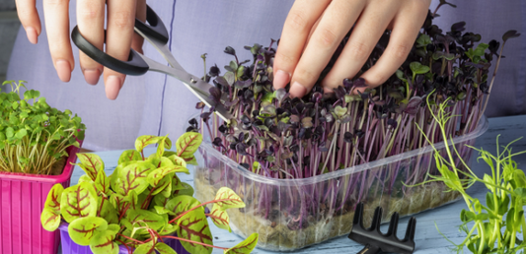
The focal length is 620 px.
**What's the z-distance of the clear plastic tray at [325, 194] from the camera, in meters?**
0.418 meters

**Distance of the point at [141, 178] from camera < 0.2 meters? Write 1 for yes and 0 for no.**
0

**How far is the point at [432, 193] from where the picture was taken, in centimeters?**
47.7 centimeters

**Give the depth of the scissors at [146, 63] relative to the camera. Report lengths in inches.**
16.3 inches

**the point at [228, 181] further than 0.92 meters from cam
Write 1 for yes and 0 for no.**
0

